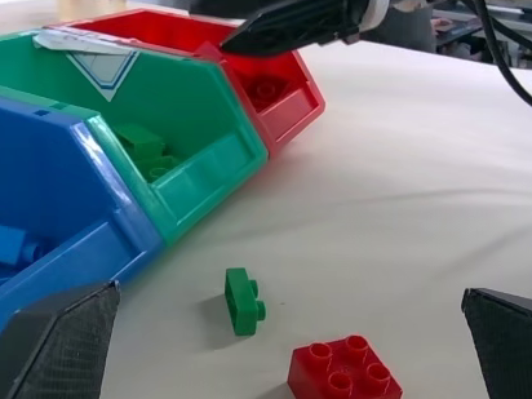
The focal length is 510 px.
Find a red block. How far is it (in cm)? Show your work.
Location: (340, 382)
Edges: (296, 398), (389, 374)
Size in the image = √((389 - 296)² + (398 - 374)²) = 96 px
Real size ≈ 3.7 cm
Depth = focal length × real size / size in the image = 510 × 3.7 / 96 = 19.7 cm
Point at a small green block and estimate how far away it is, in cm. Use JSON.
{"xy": [248, 311], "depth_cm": 22.3}
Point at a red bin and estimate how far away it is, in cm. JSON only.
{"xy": [283, 115], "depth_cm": 35.6}
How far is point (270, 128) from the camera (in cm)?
33.7
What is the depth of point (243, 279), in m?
0.239
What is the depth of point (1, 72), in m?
0.303
